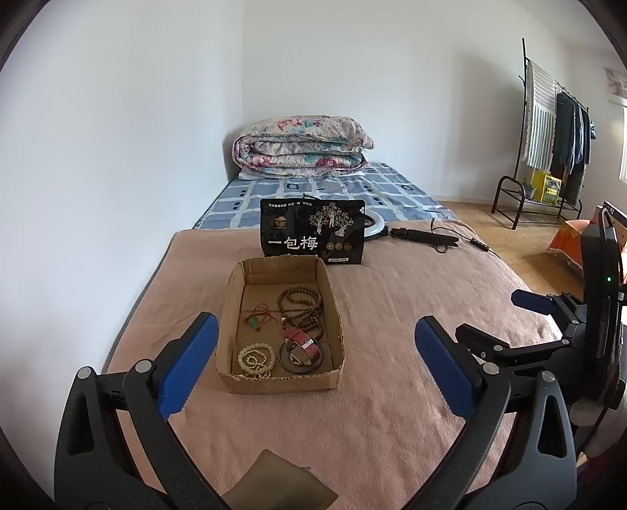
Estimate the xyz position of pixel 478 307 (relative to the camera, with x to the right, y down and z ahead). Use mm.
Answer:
(353, 129, 422)

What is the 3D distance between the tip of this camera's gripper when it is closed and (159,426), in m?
0.099

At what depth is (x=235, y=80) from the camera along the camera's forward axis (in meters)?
1.171

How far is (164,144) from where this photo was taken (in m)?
0.551

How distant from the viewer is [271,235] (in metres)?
0.539

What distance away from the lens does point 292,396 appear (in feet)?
0.961

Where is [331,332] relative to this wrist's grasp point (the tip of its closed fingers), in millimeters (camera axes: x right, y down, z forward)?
(27, 100, 233)

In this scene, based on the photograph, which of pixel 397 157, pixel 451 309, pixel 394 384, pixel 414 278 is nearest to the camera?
pixel 394 384

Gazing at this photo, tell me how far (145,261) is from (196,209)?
0.371 m

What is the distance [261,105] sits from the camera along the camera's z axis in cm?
143.9

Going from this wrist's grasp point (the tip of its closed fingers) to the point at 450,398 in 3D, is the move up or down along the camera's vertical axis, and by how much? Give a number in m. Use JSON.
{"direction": "down", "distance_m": 0.023}

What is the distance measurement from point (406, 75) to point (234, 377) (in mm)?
1971

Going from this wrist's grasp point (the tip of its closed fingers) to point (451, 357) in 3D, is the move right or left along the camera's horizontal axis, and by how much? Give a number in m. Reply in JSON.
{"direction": "right", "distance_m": 0.053}

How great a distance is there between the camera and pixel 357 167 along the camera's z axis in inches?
49.98

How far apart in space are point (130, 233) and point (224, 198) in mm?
611

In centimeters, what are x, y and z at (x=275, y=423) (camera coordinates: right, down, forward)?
(-5.2, 23.4, 25.5)

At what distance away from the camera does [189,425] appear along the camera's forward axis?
0.763ft

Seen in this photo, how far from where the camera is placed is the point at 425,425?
0.781ft

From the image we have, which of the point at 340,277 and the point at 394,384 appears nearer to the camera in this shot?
the point at 394,384

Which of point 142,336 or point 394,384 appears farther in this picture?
point 142,336

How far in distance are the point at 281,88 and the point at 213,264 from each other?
1401mm

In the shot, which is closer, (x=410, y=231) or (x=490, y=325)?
(x=490, y=325)

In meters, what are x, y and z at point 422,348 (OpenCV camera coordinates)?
(0.051, 0.048, 0.099)

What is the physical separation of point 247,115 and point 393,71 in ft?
3.634

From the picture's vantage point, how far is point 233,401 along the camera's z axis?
0.910ft

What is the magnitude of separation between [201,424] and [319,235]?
0.441m

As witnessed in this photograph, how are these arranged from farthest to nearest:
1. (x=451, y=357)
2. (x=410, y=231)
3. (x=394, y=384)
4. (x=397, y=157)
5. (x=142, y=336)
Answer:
1. (x=397, y=157)
2. (x=410, y=231)
3. (x=142, y=336)
4. (x=394, y=384)
5. (x=451, y=357)
